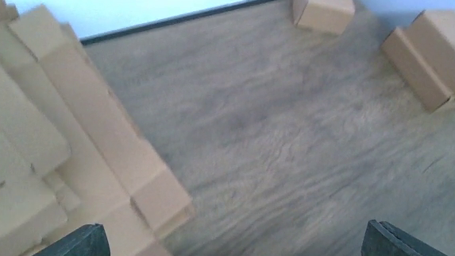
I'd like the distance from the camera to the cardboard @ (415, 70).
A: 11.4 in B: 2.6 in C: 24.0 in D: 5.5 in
C: 24.0 in
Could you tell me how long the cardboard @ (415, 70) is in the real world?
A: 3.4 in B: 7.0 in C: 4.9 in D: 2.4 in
B: 7.0 in
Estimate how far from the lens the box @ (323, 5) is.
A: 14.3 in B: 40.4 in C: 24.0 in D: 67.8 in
C: 24.0 in
